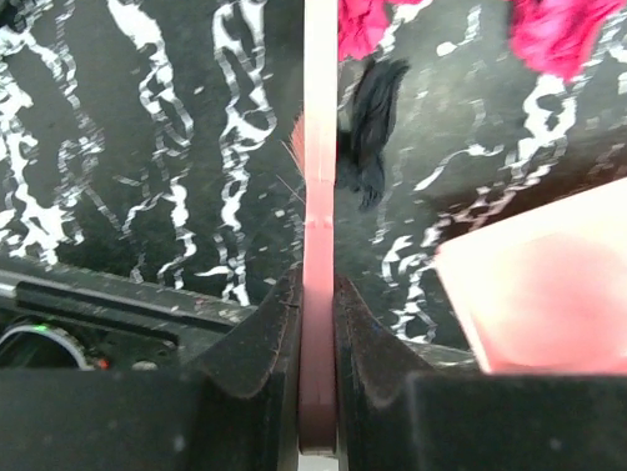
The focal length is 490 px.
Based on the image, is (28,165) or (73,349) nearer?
(28,165)

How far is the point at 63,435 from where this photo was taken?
3.1 centimetres

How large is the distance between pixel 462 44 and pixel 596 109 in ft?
0.256

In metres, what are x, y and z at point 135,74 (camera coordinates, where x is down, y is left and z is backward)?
(-0.088, 0.097, -0.266)

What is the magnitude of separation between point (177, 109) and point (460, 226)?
178mm

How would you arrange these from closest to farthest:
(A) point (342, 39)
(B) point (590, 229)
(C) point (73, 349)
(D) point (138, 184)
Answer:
(A) point (342, 39), (B) point (590, 229), (D) point (138, 184), (C) point (73, 349)

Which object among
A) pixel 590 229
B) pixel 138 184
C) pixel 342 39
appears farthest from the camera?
pixel 138 184

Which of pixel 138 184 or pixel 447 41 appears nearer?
pixel 447 41

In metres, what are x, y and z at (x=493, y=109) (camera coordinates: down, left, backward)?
(-0.066, -0.094, -0.252)

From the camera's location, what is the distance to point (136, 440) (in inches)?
1.23

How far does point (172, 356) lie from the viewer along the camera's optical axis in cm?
38.1

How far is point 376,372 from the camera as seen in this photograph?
75mm

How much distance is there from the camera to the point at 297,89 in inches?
10.21

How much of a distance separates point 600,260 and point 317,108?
0.688ft

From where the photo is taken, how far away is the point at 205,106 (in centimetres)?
27.1

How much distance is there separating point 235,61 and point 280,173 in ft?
0.219

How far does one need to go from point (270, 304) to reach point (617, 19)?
0.221m

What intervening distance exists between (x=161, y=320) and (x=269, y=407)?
0.315 meters

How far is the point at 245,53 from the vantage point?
252 millimetres

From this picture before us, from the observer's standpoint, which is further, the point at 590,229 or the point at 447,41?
the point at 590,229

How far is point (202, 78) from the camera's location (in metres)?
0.262

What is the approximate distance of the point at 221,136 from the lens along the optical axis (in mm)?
280

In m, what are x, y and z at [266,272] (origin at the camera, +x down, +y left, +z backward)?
(0.025, 0.031, -0.330)
